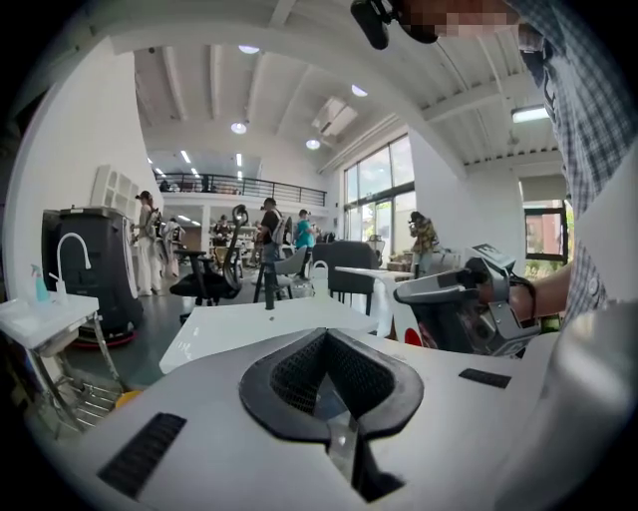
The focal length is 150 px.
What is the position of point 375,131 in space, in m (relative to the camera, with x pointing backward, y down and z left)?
(-3.821, -3.845, -1.643)

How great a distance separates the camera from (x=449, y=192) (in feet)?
8.308

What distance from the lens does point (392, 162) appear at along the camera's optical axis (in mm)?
4070

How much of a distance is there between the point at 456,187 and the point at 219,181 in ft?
23.838

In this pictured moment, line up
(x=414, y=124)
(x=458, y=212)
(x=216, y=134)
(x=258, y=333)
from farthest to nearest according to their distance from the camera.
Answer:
(x=216, y=134), (x=458, y=212), (x=414, y=124), (x=258, y=333)

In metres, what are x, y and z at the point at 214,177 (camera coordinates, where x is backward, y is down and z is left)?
(-4.757, -2.982, 4.194)

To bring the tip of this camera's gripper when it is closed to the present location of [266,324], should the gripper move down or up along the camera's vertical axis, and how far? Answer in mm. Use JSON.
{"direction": "down", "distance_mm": 214}

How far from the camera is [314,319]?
577mm

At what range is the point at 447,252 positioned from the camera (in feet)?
7.730

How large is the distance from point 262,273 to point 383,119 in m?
5.095

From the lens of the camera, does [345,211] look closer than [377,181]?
No

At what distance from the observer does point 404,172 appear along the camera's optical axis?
12.310 ft

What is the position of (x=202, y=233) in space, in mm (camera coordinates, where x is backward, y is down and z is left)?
(-4534, -741, 4280)

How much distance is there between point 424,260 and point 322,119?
4932 mm

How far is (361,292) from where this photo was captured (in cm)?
115.8

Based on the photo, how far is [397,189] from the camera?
3989 millimetres

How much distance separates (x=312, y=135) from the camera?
534.4cm

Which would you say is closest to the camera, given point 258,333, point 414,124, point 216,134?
point 258,333

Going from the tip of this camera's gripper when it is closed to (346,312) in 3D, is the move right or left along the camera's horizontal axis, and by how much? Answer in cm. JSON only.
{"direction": "right", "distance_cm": 9.7}

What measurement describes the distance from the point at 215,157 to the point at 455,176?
25.497 ft

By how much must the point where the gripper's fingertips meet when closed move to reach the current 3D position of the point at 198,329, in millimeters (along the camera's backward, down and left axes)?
(-295, 212, 440)

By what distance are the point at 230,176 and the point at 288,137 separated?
9.650 ft

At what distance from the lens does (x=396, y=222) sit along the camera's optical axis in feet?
13.766

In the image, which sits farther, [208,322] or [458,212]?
[458,212]

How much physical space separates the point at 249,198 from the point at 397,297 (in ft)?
20.442

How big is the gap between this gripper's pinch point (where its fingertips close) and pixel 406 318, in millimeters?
119

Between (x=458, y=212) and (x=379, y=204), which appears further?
(x=379, y=204)
